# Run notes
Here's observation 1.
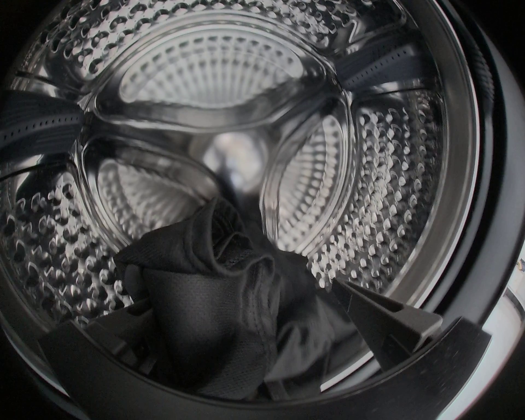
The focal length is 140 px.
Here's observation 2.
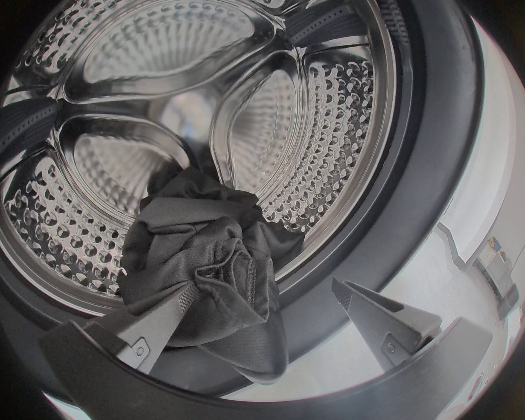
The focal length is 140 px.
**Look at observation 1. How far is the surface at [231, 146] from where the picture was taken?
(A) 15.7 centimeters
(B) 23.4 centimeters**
(A)

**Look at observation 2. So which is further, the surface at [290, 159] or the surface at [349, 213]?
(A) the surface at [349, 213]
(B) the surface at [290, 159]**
(B)

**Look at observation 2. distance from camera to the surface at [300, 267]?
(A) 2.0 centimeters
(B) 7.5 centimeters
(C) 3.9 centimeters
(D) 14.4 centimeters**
(D)

